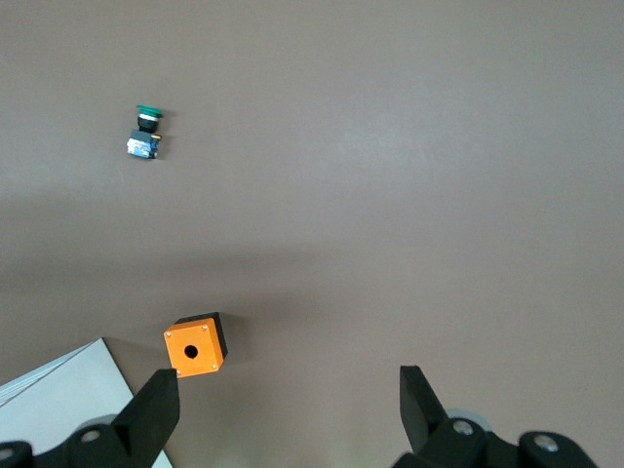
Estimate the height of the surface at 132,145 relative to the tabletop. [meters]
It's 0.030 m up.

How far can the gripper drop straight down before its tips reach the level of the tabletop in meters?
The drop is 0.466 m.

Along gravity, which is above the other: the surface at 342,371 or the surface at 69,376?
The surface at 69,376 is higher.

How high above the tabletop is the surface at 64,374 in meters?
It's 0.118 m up.

